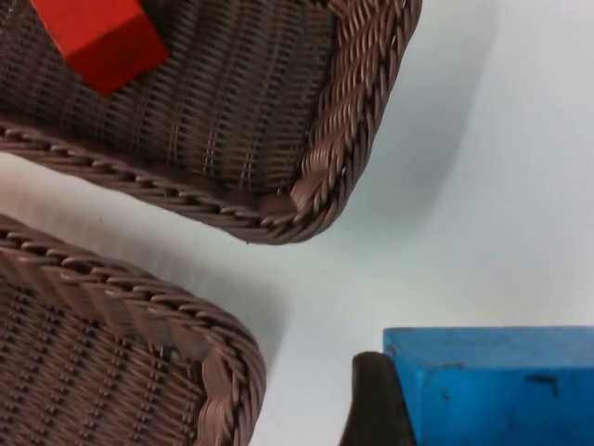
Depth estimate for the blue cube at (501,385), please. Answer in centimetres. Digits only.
8.6
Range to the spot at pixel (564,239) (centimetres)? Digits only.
32.5
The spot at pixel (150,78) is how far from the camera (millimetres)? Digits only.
343
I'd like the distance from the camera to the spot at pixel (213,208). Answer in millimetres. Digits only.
273
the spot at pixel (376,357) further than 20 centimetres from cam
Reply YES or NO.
NO.
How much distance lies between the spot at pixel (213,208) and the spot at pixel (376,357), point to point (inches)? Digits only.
6.8
